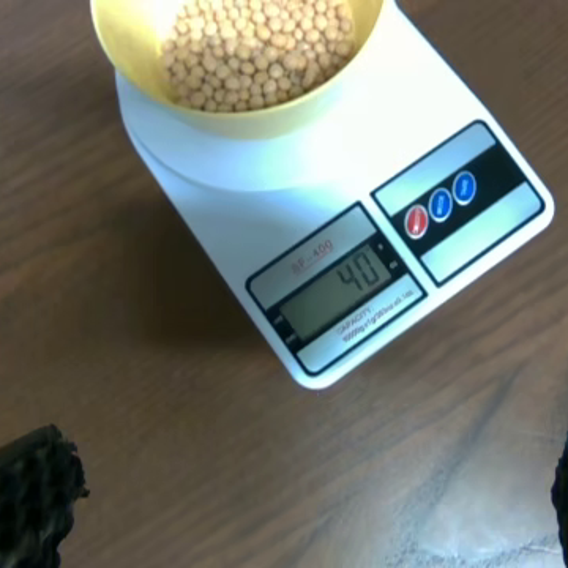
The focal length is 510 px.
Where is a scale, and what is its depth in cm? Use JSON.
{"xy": [354, 215], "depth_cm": 24.3}
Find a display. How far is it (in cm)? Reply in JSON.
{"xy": [357, 276], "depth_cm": 24.0}
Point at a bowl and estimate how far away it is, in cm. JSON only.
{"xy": [133, 22], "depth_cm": 21.3}
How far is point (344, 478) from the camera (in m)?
0.240
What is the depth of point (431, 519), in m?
0.235
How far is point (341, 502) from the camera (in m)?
0.238
